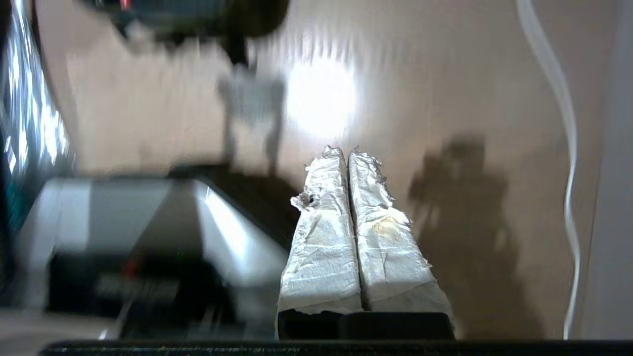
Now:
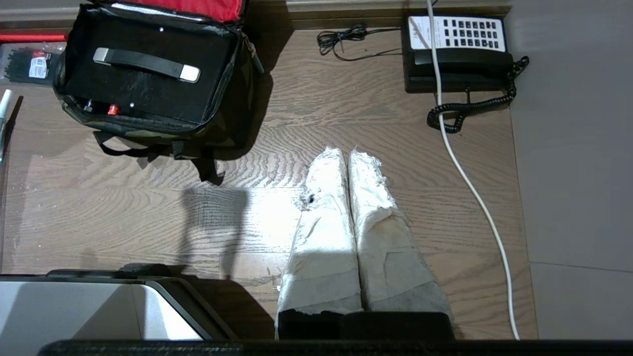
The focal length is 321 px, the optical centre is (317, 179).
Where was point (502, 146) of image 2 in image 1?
out of view
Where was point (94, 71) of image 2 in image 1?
out of view
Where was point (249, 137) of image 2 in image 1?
[280, 5]
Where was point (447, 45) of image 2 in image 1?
out of view
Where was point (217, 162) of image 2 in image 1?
[248, 42]
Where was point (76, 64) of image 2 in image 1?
out of view
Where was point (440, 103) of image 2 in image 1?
out of view
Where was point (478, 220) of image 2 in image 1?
[548, 96]
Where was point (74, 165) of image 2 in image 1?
[107, 57]
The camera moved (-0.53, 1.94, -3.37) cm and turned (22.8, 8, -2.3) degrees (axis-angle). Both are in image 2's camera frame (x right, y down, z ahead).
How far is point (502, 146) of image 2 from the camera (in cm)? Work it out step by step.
Same point in image 1: out of view, so can't triangulate
Depth ≈ 64.1 cm
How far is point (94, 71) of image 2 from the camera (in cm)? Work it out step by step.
Same point in image 1: out of view, so can't triangulate
Depth ≈ 56.0 cm
